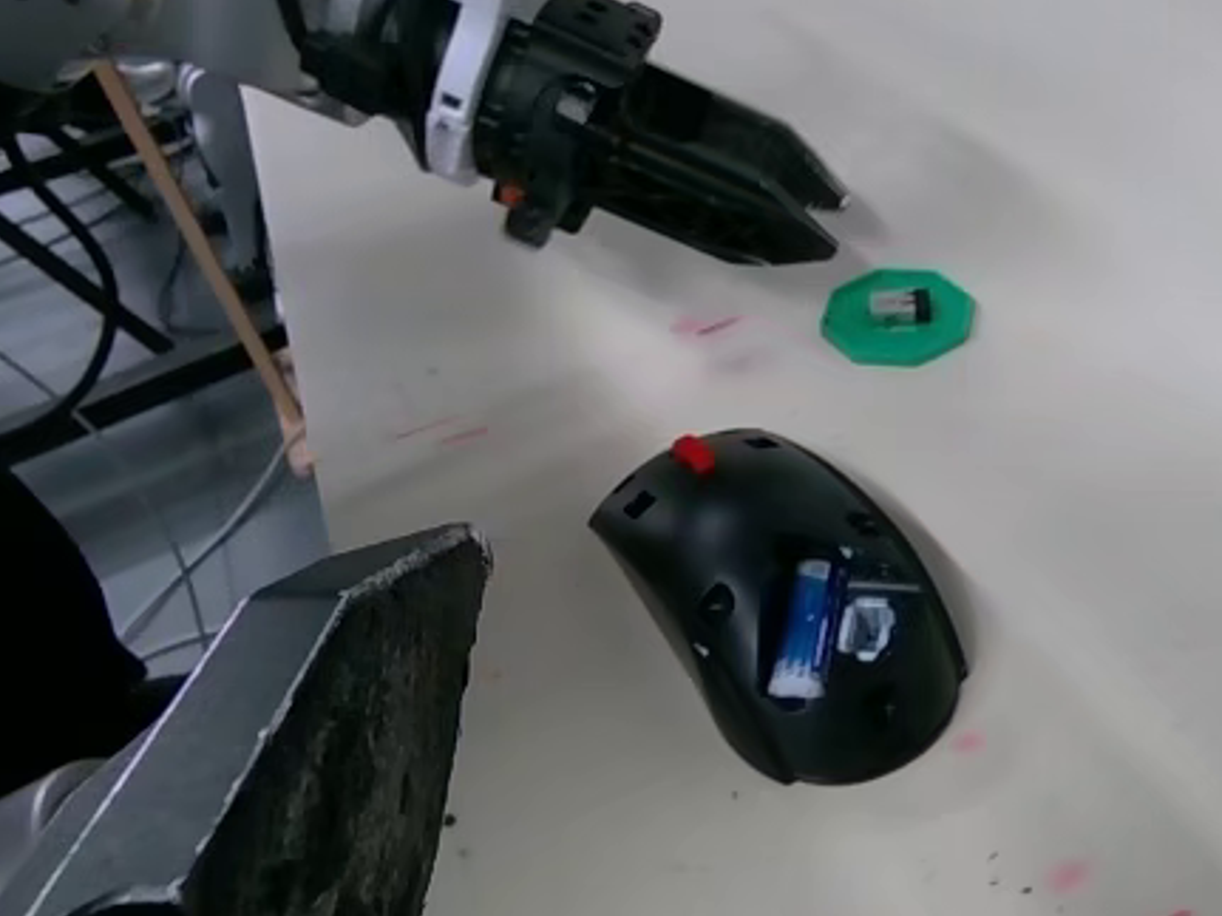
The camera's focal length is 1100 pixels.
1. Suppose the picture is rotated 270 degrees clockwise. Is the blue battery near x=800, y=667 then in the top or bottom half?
Top
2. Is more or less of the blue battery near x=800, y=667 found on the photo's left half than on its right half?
Less
